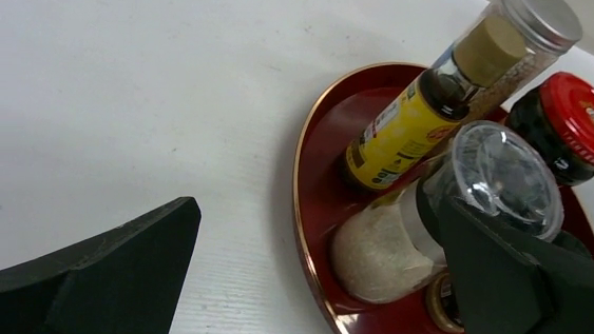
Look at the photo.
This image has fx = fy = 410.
closest to fingertips? the amber yellow-labelled bottle / the red-capped jar
(a) the red-capped jar
(b) the amber yellow-labelled bottle
Answer:
(b) the amber yellow-labelled bottle
